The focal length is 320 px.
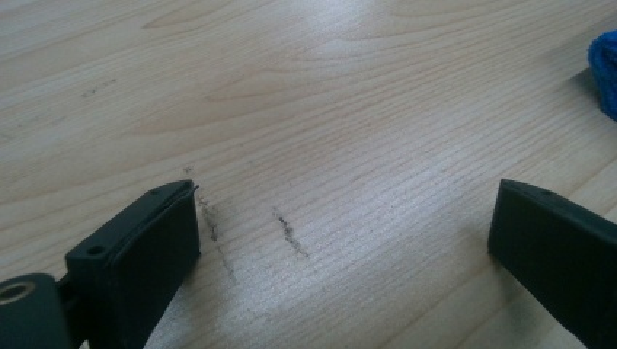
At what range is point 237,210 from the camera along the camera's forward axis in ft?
0.34

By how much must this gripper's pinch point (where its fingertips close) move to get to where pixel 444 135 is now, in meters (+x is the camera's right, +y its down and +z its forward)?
(0.040, -0.022, 0.002)

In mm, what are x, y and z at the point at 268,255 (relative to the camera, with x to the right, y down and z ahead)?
(-12, 25, 97)

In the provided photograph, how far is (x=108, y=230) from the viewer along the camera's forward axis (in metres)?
0.06

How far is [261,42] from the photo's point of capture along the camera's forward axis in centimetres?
13.8

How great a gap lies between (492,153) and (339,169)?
0.181ft

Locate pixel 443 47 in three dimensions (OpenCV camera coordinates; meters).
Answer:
(0.058, -0.055, 0.136)

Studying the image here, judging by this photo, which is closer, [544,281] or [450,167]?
[544,281]

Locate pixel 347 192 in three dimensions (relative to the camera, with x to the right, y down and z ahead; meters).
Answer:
(0.013, 0.006, 0.106)

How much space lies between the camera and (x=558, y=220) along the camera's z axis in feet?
0.21

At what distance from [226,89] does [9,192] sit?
8.3 cm

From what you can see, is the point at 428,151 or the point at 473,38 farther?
the point at 473,38

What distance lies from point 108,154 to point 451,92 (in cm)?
13.2

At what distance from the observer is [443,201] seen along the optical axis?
0.10 meters

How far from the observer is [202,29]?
143 millimetres

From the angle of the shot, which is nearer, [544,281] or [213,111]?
[544,281]

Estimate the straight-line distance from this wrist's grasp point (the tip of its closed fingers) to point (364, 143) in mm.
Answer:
22

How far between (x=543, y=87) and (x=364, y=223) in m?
0.09

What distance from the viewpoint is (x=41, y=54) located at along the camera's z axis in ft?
0.45

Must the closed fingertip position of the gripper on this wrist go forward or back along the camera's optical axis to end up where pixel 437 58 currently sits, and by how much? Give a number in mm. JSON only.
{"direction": "forward", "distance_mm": 19}

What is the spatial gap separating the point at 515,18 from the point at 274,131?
0.408 ft

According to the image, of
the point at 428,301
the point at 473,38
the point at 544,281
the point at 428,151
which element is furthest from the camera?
the point at 473,38

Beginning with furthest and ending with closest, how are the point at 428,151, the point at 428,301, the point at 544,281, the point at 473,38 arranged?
the point at 473,38, the point at 428,151, the point at 428,301, the point at 544,281

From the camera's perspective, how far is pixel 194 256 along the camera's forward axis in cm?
9.4

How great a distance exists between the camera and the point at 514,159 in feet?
0.36

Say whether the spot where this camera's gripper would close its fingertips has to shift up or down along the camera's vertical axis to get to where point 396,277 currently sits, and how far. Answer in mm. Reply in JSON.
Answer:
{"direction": "down", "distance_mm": 23}

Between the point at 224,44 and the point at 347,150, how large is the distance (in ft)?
0.24
